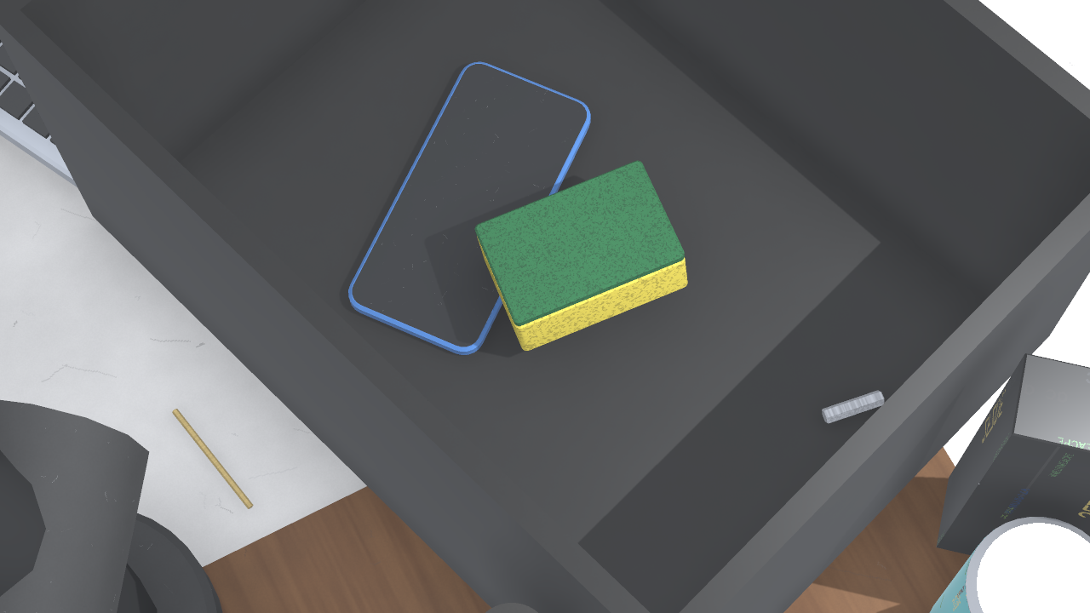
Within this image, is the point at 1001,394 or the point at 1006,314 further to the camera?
the point at 1001,394

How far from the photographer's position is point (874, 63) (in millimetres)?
975

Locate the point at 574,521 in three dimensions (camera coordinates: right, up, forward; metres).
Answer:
(0.015, -0.106, 1.030)

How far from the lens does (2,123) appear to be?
1.101 meters

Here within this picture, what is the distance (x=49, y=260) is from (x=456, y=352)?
0.723ft

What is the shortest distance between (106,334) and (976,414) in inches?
17.55

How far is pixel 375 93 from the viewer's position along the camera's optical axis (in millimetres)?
1116

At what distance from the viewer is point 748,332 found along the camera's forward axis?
3.496 feet

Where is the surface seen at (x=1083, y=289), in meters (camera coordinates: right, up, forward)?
(0.278, 0.009, 1.079)

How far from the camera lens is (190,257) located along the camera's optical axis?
3.109 ft

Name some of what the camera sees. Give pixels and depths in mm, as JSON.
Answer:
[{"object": "sponge", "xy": [582, 254], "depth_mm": 1025}]

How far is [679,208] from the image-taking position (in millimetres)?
1091

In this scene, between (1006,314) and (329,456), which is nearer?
(1006,314)

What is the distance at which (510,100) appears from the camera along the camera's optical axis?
43.49 inches

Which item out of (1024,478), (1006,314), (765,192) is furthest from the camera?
(765,192)

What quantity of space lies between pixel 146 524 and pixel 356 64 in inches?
11.01

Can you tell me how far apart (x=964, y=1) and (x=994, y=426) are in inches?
7.29

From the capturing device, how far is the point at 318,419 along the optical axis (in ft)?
3.293
